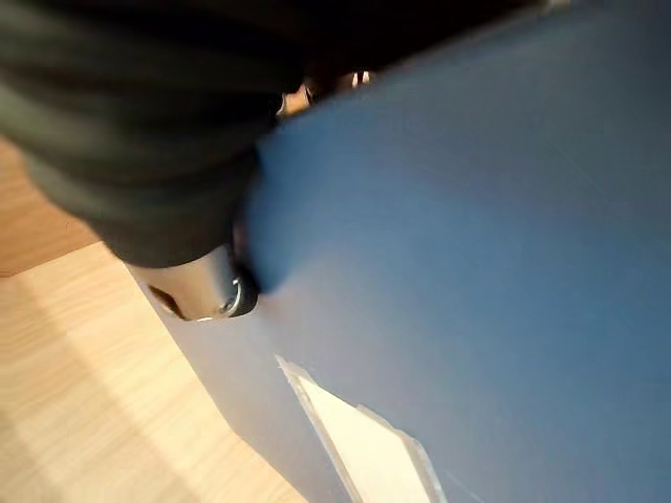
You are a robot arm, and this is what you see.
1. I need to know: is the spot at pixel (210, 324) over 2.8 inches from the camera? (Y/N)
Y
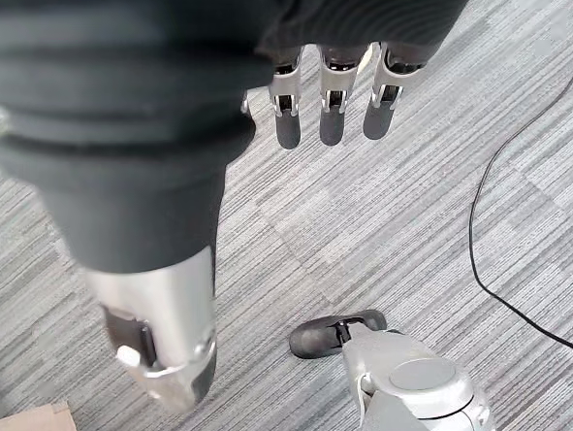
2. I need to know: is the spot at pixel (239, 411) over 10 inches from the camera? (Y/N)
Y
